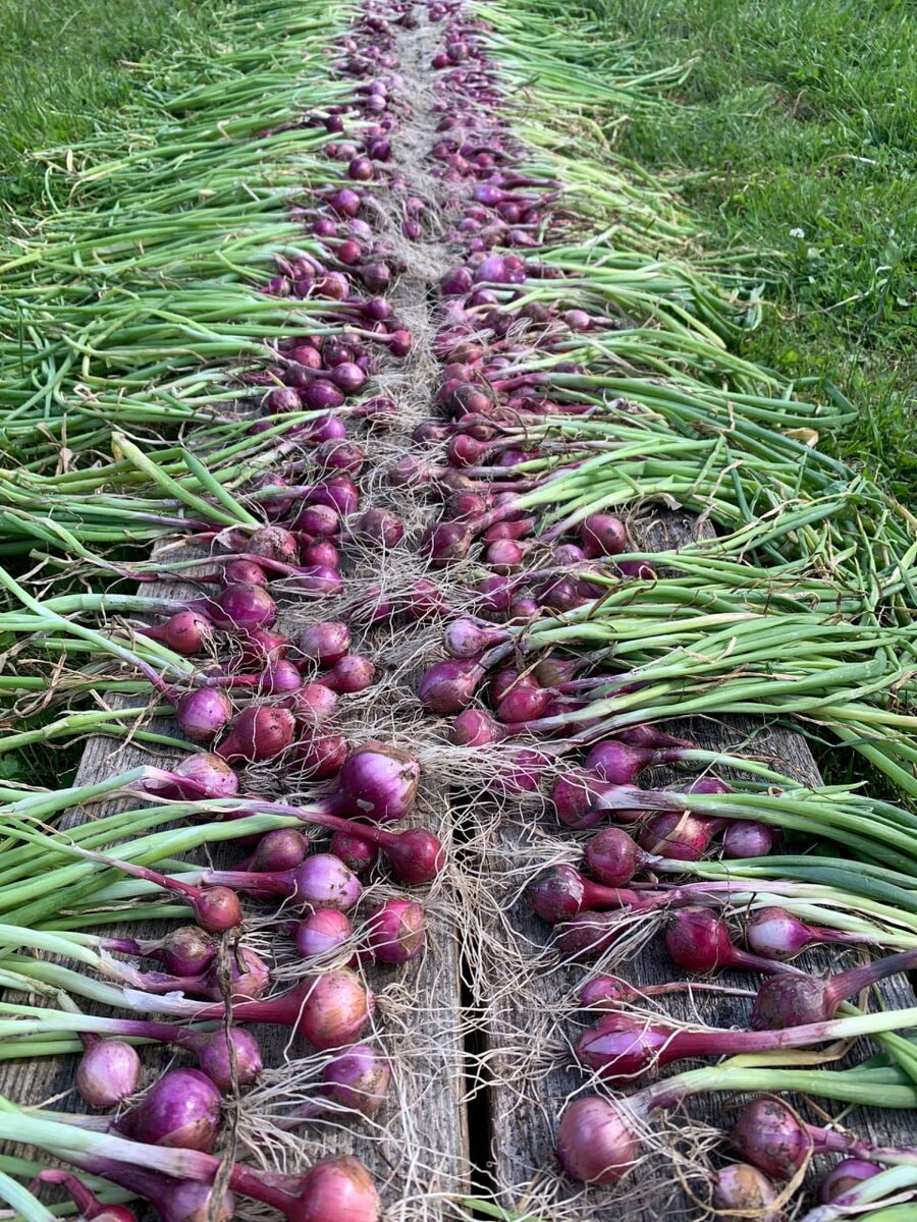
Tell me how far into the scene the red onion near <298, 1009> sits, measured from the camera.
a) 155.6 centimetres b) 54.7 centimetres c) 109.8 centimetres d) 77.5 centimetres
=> d) 77.5 centimetres
